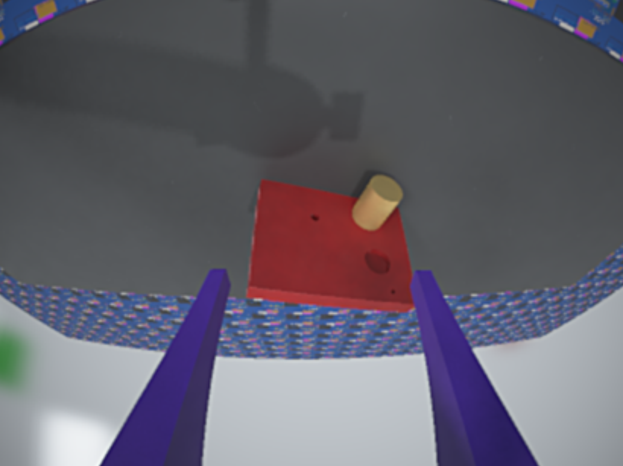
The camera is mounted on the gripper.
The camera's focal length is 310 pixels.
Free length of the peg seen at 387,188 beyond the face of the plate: 4.7 cm
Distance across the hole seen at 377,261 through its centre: 2.9 cm
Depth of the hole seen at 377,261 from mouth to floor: 0.8 cm
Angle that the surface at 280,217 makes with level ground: 90 degrees
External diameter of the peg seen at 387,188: 3.5 cm
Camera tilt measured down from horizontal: 35 degrees
